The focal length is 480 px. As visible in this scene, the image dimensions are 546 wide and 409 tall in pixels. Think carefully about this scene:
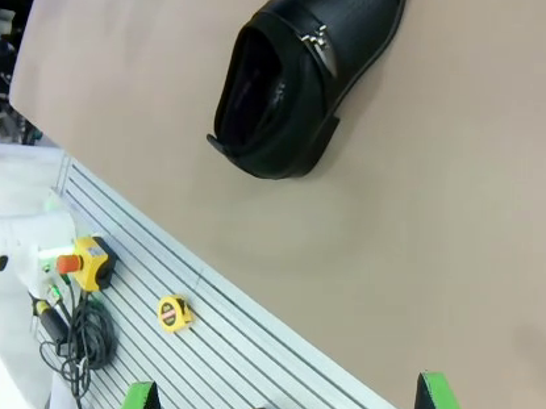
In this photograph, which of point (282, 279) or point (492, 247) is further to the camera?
point (282, 279)

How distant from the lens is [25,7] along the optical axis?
1540mm

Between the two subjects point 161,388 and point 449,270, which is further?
point 161,388

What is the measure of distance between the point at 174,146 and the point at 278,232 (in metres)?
0.18

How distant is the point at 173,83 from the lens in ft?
1.87

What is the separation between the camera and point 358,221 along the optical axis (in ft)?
1.36

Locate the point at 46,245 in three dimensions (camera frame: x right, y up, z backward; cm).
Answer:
(-45.9, -7.5, -89.6)

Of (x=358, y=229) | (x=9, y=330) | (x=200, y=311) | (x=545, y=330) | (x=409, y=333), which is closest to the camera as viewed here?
(x=545, y=330)

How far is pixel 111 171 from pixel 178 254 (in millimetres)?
189

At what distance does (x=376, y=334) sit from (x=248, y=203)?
187 mm

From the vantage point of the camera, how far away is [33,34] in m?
0.86

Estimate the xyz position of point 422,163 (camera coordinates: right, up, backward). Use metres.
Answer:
(0.122, 0.035, -0.377)

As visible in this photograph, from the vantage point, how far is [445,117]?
0.36 m

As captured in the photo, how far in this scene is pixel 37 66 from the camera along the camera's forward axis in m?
0.83

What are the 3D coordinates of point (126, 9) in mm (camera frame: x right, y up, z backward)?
(-212, 289, -643)

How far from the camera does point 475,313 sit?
345 millimetres

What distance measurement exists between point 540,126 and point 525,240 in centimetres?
8.6

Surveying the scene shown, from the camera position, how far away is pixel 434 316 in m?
0.37

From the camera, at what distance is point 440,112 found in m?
0.37

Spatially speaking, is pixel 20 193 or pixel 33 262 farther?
pixel 20 193

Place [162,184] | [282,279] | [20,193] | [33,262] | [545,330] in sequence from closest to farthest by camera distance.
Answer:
[545,330] → [282,279] → [162,184] → [33,262] → [20,193]

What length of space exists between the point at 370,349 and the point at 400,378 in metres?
0.04

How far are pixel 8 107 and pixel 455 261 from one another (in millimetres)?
3362
